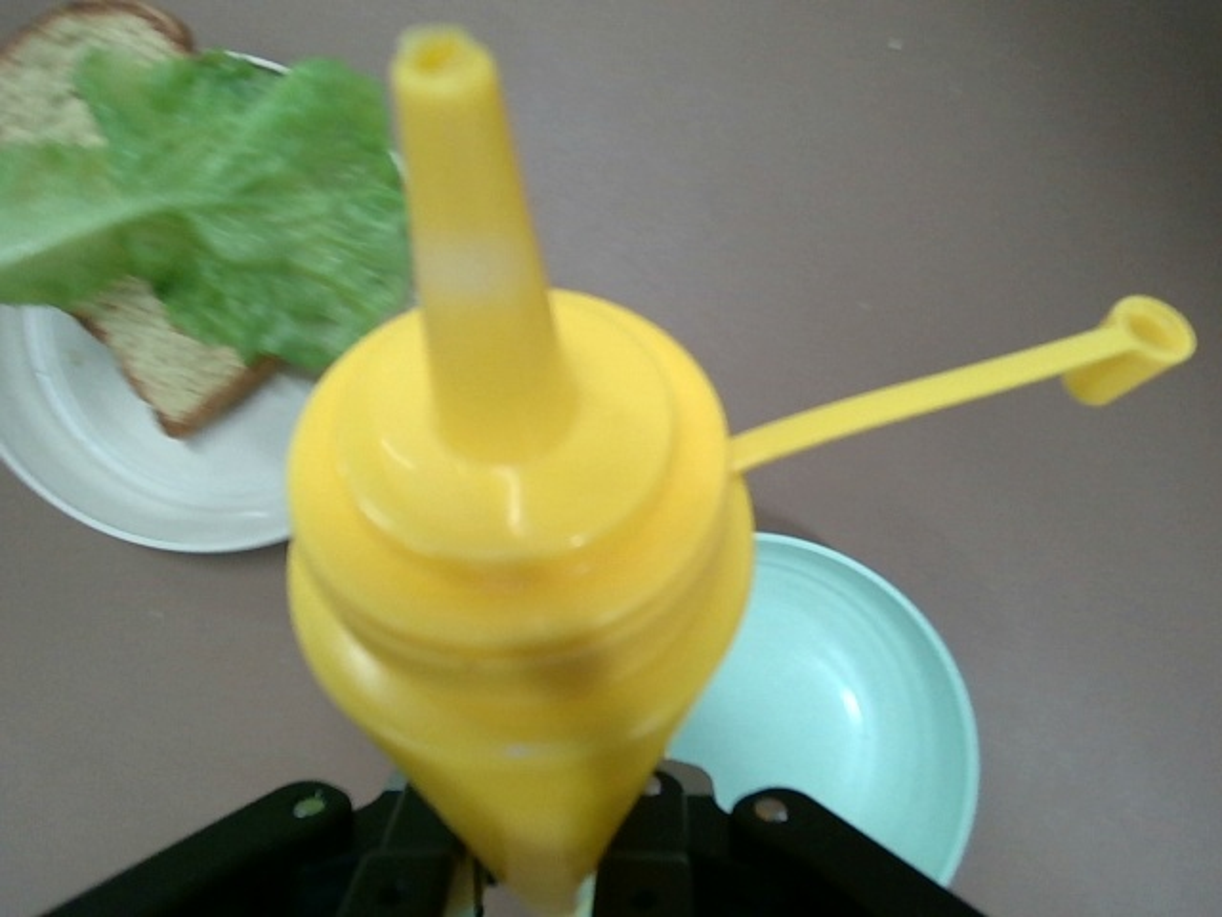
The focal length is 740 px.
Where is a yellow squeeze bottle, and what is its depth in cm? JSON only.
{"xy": [520, 558], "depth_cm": 6.2}
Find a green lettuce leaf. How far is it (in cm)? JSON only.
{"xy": [243, 190], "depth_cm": 26.5}
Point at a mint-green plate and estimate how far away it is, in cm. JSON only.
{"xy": [833, 702], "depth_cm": 32.4}
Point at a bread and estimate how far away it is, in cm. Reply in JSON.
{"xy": [188, 381], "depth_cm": 29.6}
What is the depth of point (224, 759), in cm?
32.4
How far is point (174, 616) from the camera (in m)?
0.322
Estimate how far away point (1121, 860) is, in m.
0.334
